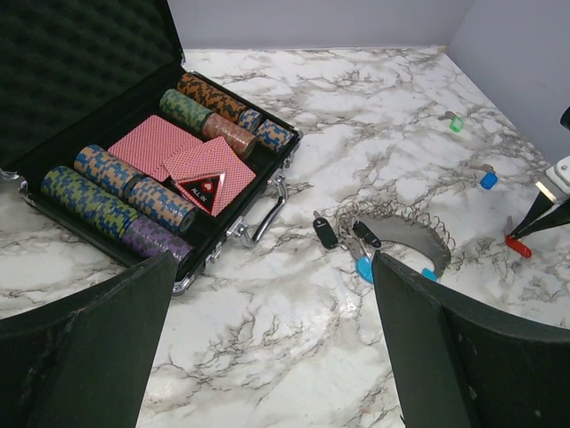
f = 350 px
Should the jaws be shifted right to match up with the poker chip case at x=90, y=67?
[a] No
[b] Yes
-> a
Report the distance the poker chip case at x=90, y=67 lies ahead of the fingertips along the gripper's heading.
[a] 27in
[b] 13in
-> b
